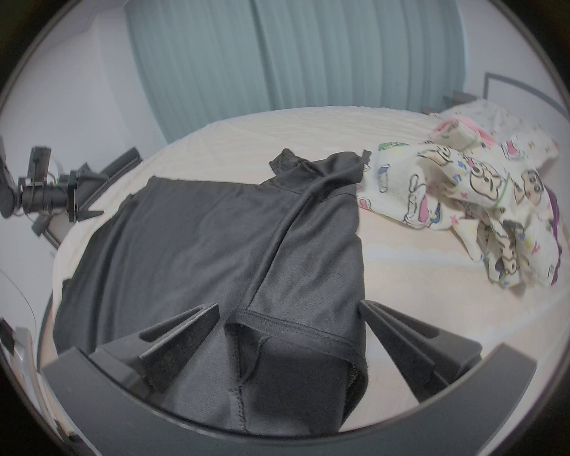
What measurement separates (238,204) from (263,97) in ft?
4.703

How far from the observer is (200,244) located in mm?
152

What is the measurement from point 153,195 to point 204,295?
0.303m

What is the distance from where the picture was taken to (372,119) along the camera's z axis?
0.444m

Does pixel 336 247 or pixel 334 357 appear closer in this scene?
pixel 334 357

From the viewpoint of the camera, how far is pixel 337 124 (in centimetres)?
40.8

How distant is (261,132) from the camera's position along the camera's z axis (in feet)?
1.495

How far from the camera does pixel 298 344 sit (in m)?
0.083

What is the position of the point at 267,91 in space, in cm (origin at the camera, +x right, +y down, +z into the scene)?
(-14.3, -115.2, 102.9)

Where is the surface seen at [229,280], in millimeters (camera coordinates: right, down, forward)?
(-46, 43, 120)

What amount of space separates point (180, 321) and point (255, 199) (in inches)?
5.90

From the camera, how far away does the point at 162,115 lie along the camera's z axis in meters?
1.411

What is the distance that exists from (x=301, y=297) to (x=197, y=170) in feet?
1.166

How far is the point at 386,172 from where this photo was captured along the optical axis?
0.143 metres

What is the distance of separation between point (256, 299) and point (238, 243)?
58 millimetres

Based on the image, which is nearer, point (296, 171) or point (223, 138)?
point (296, 171)

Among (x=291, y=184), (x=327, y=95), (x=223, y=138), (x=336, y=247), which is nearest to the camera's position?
(x=336, y=247)

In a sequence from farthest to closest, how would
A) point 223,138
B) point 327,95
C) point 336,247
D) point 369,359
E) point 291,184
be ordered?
point 327,95 → point 223,138 → point 291,184 → point 336,247 → point 369,359

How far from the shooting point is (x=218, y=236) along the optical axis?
0.507 ft

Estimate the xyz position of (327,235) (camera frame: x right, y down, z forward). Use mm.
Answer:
(39, 6, 134)

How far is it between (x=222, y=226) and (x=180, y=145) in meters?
0.857

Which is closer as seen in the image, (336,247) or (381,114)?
(336,247)

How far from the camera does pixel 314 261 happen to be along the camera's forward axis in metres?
0.120
